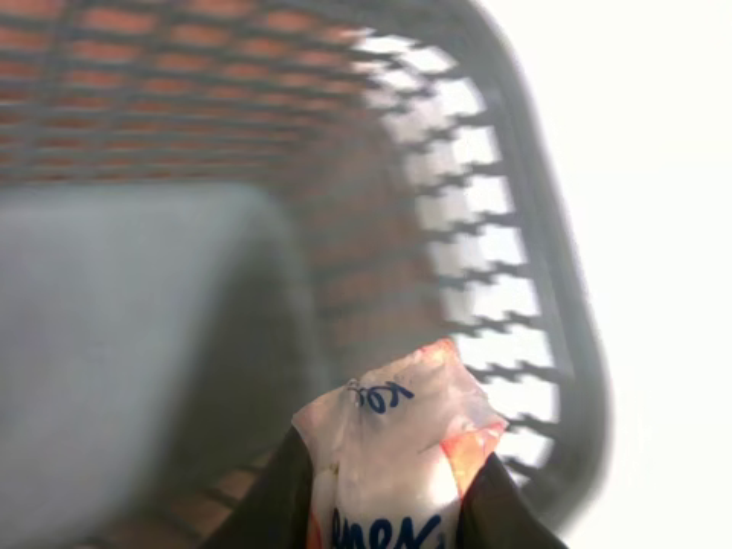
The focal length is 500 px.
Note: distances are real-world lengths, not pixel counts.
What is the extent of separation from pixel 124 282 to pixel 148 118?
0.132m

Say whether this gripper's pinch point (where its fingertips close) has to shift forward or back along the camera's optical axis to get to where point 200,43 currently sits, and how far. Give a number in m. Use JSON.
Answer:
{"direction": "forward", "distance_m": 0.151}

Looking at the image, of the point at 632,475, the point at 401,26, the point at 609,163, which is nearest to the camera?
the point at 401,26

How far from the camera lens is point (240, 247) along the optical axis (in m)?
0.444

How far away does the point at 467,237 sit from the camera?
1.145ft

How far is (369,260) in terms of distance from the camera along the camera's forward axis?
0.412 meters

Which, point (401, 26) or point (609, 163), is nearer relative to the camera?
point (401, 26)

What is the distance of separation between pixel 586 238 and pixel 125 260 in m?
0.423

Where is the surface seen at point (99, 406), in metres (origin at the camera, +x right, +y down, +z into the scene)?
(-0.184, 0.091, 0.342)

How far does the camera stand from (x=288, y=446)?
0.271ft

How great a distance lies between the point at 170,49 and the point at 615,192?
0.409 meters

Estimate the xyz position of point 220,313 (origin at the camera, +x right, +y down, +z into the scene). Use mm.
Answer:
(-122, 33, 418)

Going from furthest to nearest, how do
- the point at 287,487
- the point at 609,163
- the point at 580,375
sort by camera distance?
the point at 609,163, the point at 580,375, the point at 287,487

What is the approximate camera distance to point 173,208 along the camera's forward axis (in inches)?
15.99

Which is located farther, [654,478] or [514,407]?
[654,478]

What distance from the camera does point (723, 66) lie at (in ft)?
1.332

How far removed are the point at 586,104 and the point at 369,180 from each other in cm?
24.1

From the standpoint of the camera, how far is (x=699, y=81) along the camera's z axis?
41.5cm

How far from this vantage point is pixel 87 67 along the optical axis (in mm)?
239

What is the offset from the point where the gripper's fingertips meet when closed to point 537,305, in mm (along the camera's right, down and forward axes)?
(112, -14, 225)

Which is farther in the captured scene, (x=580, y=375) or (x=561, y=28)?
(x=561, y=28)

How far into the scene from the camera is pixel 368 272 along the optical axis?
41.5 centimetres

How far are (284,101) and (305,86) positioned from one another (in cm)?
2.1

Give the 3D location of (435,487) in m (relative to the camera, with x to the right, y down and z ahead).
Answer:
(0.010, 0.029, 0.068)

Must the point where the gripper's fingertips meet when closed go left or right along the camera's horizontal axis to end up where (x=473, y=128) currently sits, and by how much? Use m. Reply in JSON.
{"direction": "right", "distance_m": 0.071}

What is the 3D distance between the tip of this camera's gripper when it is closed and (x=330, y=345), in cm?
36.2

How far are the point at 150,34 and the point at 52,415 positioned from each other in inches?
9.74
